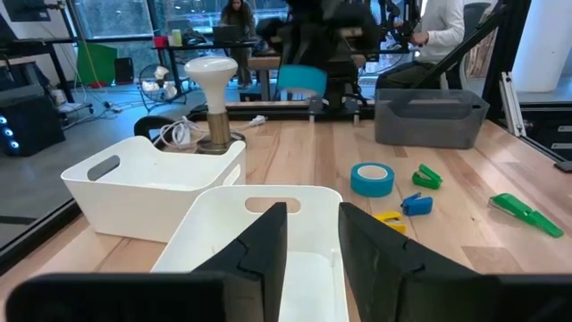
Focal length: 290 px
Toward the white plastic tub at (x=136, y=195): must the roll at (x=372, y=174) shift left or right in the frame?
left

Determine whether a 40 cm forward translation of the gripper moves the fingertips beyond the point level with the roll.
Yes

